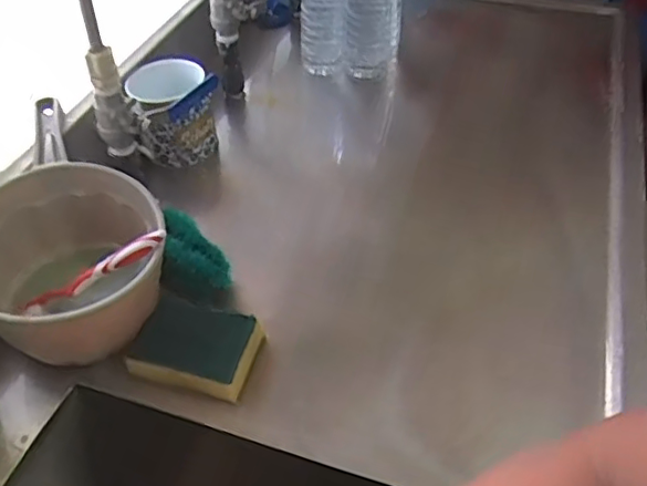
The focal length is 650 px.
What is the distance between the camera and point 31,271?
0.631 meters

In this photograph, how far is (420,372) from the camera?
1.875 feet

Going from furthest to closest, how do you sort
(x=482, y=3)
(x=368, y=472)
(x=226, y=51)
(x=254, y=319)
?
(x=482, y=3)
(x=226, y=51)
(x=254, y=319)
(x=368, y=472)

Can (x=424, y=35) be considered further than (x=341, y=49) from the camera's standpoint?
Yes

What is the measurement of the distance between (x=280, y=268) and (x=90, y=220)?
0.190m

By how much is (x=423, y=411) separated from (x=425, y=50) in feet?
2.332

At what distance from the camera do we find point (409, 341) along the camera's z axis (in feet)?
1.935

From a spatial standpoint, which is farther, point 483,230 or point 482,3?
point 482,3

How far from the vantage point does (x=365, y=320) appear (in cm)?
60.7

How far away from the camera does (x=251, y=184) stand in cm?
87.3

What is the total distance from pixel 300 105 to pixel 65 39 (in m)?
0.369

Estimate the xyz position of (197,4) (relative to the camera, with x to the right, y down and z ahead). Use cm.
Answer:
(-15.9, -30.1, 81.0)

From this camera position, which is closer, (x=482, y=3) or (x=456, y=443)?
(x=456, y=443)

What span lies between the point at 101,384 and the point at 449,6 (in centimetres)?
90.6

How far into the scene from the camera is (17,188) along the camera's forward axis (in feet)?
1.975

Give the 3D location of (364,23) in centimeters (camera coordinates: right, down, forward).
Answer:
(5.7, -30.4, 88.4)

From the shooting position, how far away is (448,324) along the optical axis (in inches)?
23.41

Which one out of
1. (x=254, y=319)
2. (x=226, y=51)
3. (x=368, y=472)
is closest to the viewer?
(x=368, y=472)

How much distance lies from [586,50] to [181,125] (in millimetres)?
784

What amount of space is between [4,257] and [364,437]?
14.69 inches

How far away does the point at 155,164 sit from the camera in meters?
0.784

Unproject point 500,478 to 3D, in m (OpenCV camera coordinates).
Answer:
(0.105, 0.139, 0.393)

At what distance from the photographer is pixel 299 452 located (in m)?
0.530
